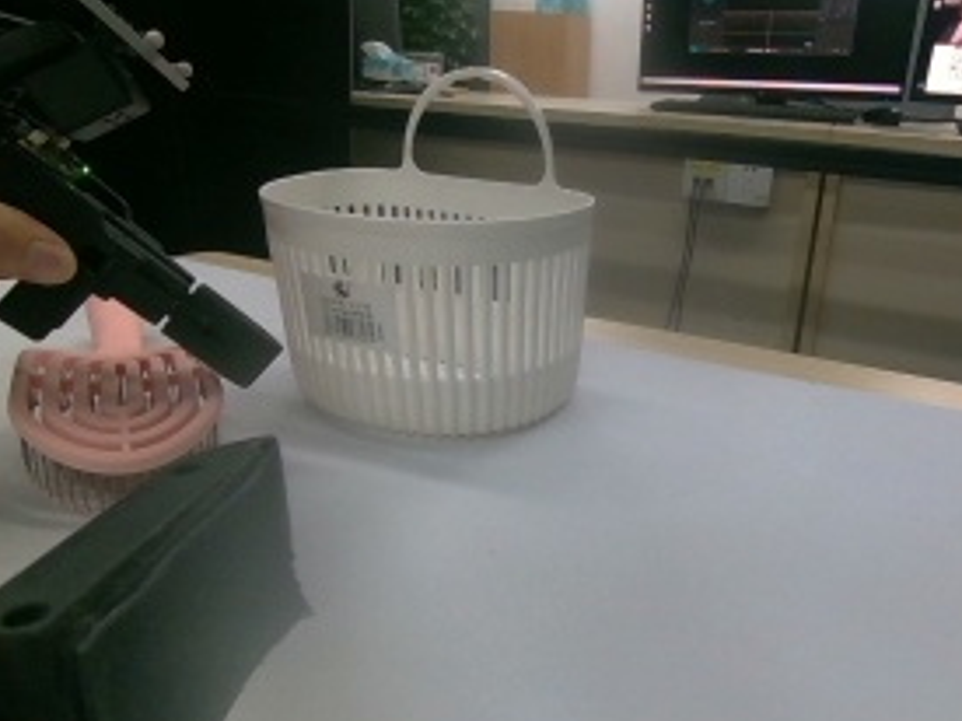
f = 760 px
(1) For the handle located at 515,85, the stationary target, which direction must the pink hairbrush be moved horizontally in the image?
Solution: Right
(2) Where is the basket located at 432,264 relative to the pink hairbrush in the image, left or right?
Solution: Right
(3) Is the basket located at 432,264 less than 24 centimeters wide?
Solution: Yes
